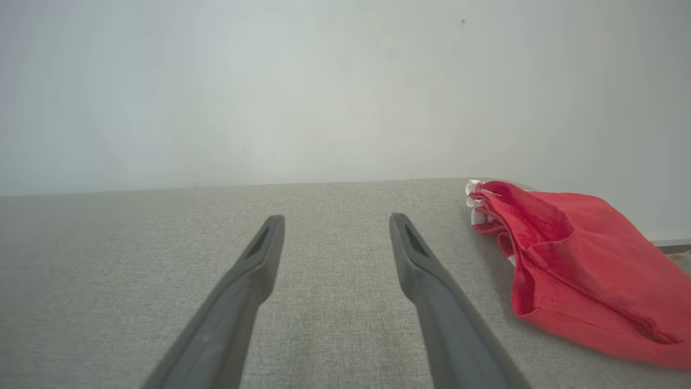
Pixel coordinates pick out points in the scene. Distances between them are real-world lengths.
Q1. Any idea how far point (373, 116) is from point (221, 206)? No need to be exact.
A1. approx. 29 cm

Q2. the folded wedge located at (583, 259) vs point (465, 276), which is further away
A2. point (465, 276)

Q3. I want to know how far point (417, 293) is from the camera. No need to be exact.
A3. approx. 8 cm

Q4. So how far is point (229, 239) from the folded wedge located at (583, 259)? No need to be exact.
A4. approx. 28 cm

